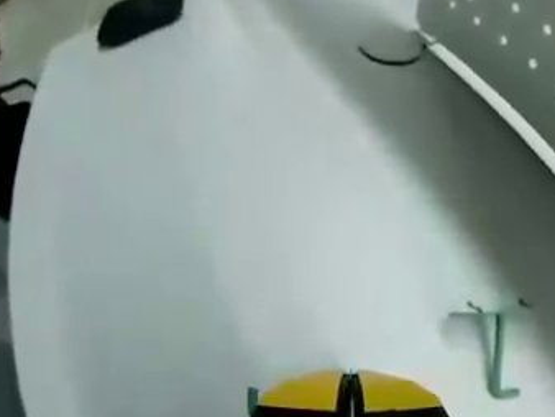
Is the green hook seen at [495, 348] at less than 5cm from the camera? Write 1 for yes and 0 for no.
0
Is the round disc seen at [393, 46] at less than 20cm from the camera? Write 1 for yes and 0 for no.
0
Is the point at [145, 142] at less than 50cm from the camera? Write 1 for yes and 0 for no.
1
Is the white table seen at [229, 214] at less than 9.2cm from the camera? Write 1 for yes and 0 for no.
0
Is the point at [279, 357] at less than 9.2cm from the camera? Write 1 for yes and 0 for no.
0
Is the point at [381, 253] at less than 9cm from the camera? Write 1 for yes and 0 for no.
0
